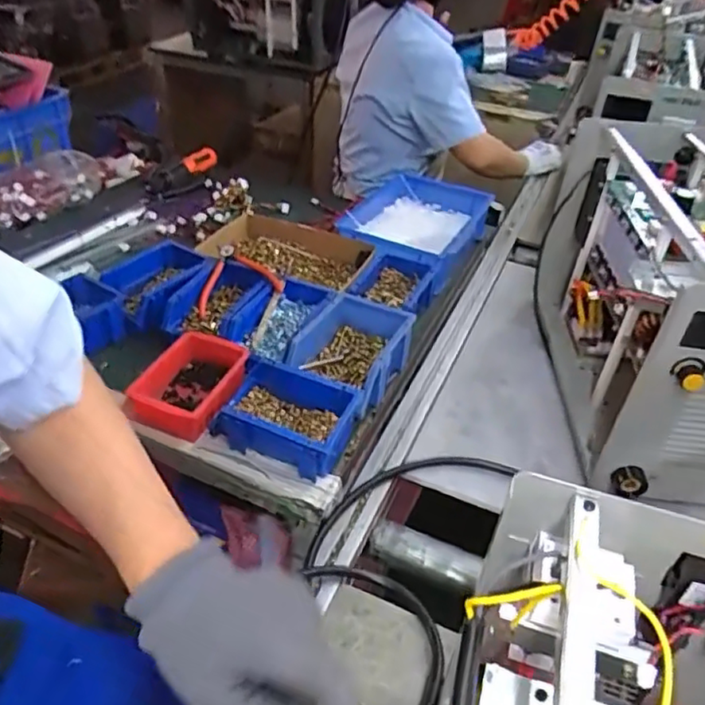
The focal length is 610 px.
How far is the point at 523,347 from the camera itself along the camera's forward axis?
3.163 feet

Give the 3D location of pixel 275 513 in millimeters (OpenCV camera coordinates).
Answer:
(-89, 187, 712)

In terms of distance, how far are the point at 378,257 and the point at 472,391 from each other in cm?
28.4

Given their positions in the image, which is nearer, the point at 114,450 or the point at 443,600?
the point at 114,450

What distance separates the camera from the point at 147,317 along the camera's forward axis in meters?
0.877

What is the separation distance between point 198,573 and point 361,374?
51.1cm

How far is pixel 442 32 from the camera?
136.9 centimetres

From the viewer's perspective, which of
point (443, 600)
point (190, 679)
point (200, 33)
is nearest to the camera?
point (190, 679)

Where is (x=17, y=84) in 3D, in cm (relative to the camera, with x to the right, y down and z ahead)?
(-71.7, -57.4, 131.4)

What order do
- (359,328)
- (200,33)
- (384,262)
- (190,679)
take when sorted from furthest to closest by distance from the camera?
(200,33) → (384,262) → (359,328) → (190,679)

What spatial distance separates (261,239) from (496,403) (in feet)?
1.677

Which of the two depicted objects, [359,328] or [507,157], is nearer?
[359,328]

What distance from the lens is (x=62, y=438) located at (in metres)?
0.383

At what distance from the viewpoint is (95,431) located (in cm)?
39.2

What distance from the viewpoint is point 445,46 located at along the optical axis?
134.7cm

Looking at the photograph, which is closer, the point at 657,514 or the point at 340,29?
the point at 657,514

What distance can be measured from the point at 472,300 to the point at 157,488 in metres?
0.785

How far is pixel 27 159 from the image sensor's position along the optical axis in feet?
4.025

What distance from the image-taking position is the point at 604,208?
870mm

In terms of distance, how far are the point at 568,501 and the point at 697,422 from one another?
36.5 cm

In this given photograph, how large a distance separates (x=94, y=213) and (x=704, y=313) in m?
1.047

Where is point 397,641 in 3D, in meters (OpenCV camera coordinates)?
(0.044, 0.283, 0.599)

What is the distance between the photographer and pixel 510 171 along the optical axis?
141.1cm
